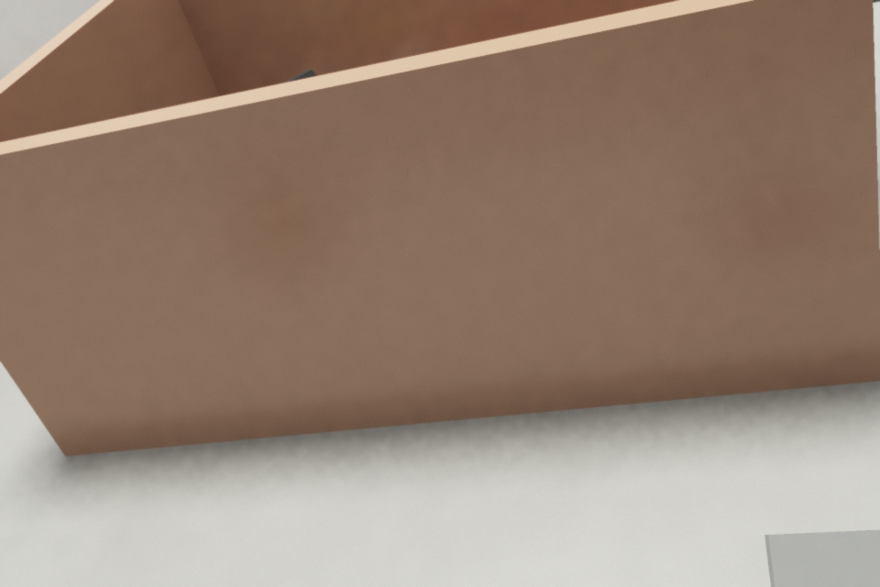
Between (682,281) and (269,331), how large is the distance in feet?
0.595

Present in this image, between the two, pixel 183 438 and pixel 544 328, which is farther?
pixel 183 438

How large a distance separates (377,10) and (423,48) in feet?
0.127

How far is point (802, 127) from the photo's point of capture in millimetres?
335

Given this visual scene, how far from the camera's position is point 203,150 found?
0.381 metres

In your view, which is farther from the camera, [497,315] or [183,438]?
[183,438]

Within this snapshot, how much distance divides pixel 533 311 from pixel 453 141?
84mm

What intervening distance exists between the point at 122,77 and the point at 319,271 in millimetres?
252

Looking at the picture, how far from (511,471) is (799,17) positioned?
0.210m

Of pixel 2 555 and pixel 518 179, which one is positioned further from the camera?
pixel 2 555

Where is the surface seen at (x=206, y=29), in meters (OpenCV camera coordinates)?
(-0.161, -0.182, 0.663)

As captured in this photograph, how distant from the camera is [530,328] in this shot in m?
0.407

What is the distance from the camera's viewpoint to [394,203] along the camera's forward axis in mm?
381

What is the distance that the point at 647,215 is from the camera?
36.6 cm

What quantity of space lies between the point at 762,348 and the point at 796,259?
45 mm

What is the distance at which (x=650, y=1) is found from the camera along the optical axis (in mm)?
602

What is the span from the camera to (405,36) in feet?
2.107

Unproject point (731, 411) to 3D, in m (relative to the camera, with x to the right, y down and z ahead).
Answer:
(0.122, 0.049, 0.403)

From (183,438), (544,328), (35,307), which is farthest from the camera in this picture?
(183,438)

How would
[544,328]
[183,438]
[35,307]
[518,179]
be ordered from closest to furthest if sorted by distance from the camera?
[518,179], [544,328], [35,307], [183,438]

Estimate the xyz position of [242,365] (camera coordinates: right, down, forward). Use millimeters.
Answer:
(-92, 34, 448)

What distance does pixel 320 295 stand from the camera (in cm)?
41.5

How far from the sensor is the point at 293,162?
0.377 meters
